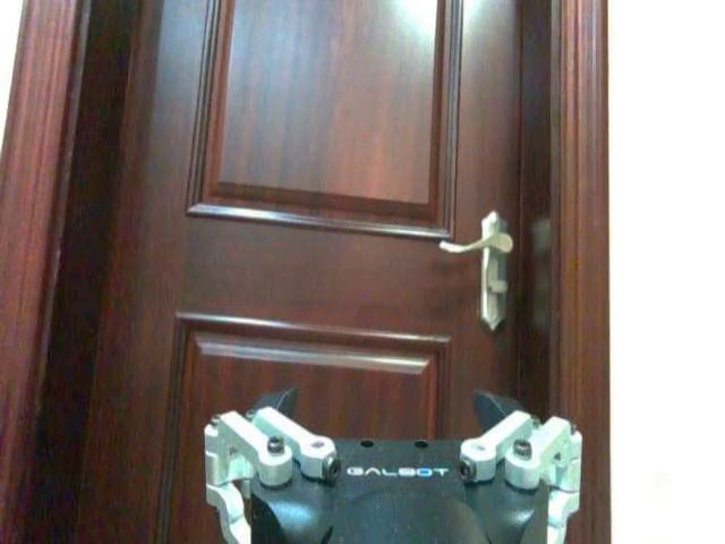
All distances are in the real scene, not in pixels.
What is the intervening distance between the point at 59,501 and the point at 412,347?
53.9 cm

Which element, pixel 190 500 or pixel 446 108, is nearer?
pixel 190 500

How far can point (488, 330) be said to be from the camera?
622 mm

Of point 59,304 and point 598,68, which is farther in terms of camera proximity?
point 598,68

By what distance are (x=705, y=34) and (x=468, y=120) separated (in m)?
0.374

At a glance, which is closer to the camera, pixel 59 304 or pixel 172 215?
pixel 59 304

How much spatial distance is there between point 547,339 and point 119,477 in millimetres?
665

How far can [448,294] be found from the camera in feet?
2.049

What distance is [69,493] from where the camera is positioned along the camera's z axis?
529 mm

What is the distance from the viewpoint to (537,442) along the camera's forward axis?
14.3 cm

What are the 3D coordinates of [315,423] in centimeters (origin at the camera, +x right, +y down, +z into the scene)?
(-8.6, 17.7, 59.1)

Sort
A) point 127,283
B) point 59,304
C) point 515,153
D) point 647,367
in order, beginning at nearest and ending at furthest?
1. point 59,304
2. point 647,367
3. point 127,283
4. point 515,153

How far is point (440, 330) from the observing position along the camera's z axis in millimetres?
619

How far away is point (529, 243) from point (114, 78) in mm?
690

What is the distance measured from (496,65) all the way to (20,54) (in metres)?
0.728

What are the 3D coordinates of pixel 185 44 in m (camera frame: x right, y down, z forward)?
(-0.316, -0.297, 0.629)

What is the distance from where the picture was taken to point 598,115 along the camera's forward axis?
0.548 m

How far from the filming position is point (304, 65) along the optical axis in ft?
2.113

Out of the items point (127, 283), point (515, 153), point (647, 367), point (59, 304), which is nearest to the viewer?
point (59, 304)

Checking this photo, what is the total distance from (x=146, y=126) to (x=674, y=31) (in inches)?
33.98

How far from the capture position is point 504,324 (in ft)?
2.041

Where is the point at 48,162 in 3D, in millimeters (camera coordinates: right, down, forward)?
(-433, -114, 493)

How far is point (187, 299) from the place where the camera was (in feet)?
1.943
